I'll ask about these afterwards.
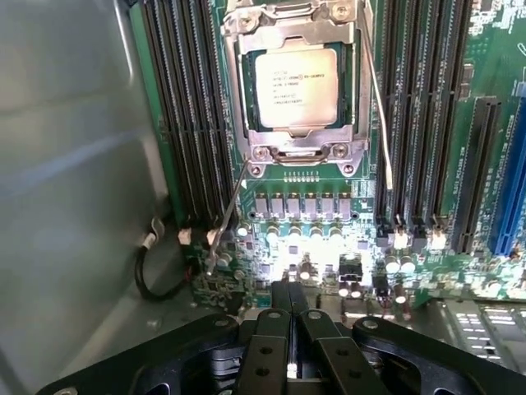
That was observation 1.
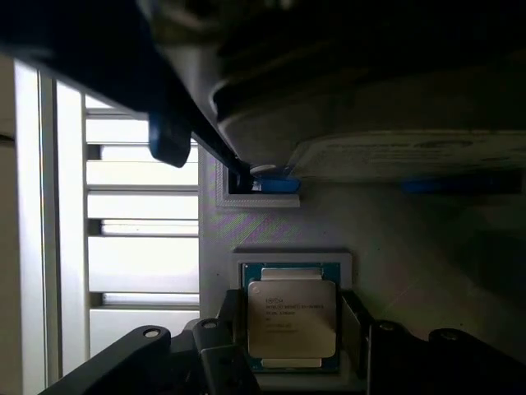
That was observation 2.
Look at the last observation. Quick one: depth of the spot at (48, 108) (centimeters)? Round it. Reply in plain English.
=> Approximately 17 centimeters.
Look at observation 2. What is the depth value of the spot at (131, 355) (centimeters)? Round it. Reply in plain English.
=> 8 centimeters.
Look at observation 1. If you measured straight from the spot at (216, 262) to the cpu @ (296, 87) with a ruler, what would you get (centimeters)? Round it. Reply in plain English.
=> It's about 14 centimeters.
